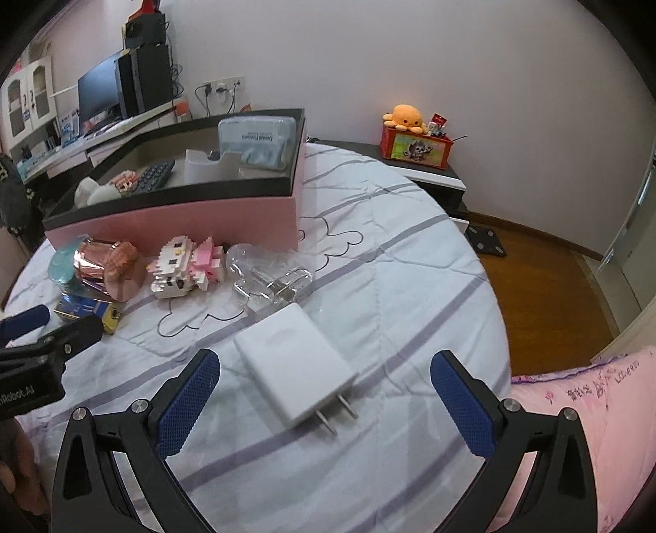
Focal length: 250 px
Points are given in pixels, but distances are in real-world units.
Query: Compute the norm of the vector from the spot at pixel (497,234) to the spot at pixel (516,146). Round it.
Result: 63 centimeters
Query: The spot at pixel (402,84) and the spot at pixel (190,324): which of them is farther from the lens?
Result: the spot at pixel (402,84)
Query: Measure the spot at pixel (402,84) to the spot at pixel (479,359), straight line. Round it.
Result: 135 centimeters
Query: how much farther is the spot at pixel (516,146) compared to the spot at pixel (128,345)
Round it.
Result: 91 centimeters
Query: How far is the spot at pixel (215,118) from where the picture was taken? Round it.
Result: 29 centimeters
Query: Is it more than 220 centimeters from the camera to the spot at pixel (497,234)? Reply YES or NO.
Result: NO
Query: What depth does the camera see the spot at pixel (479,359) at? Round it.
Result: 13 centimeters
Query: How far do you reckon the spot at pixel (128,345) is from the spot at pixel (190,324)? Round it.
Result: 5 centimeters
